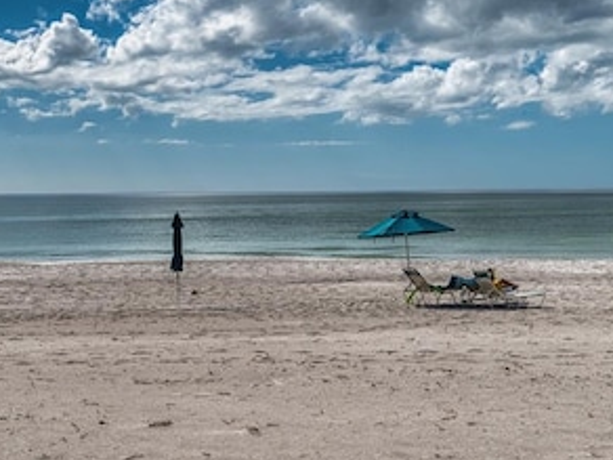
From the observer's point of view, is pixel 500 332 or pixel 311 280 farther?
pixel 311 280

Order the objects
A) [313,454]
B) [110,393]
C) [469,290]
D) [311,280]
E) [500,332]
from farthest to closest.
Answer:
1. [311,280]
2. [469,290]
3. [500,332]
4. [110,393]
5. [313,454]

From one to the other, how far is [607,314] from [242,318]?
7.33 m

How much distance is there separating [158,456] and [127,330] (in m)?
8.11

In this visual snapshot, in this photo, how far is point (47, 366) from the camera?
1086cm

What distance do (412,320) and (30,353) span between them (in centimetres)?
748

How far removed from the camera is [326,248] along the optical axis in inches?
1696

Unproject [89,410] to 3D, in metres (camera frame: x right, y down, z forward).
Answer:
(-2.29, 1.89, 8.30)

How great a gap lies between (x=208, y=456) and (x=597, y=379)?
529cm

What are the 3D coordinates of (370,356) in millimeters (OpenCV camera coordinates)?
(910, 1820, 11672)

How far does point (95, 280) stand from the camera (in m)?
25.6

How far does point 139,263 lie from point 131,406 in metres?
25.0

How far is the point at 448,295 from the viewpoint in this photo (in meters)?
20.3

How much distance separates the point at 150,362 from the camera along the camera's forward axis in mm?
11206

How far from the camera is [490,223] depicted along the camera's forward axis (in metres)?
70.9

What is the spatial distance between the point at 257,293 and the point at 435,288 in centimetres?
550

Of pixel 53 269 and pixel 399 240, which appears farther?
pixel 399 240

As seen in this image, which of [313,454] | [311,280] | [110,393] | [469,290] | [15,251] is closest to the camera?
[313,454]

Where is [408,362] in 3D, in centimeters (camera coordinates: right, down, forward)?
(138, 181, 1109)

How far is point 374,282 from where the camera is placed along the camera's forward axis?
24314mm

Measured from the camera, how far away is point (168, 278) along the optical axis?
2588 centimetres

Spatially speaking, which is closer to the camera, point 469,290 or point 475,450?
point 475,450

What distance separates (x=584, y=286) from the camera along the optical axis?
72.2 feet
